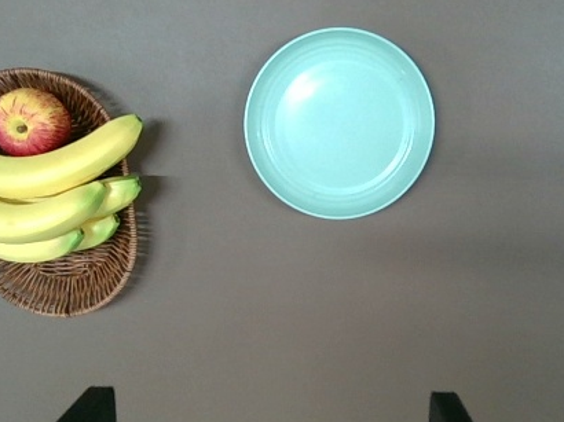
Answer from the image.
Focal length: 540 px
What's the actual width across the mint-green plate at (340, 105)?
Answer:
around 19.9 centimeters
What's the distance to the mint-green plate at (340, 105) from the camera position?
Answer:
around 57.4 centimeters
